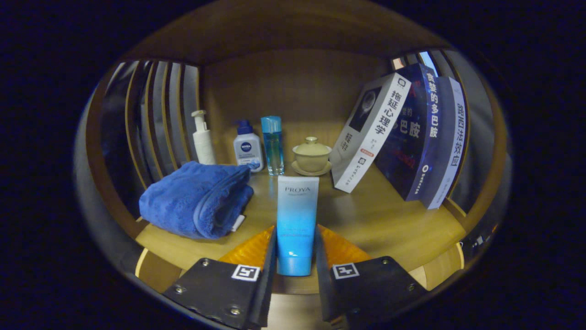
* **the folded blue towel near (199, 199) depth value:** 14.4 cm
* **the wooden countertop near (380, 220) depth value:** 17.8 cm
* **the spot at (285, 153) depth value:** 37.5 cm
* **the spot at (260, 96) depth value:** 31.3 cm
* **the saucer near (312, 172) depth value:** 29.6 cm
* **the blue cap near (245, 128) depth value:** 29.1 cm
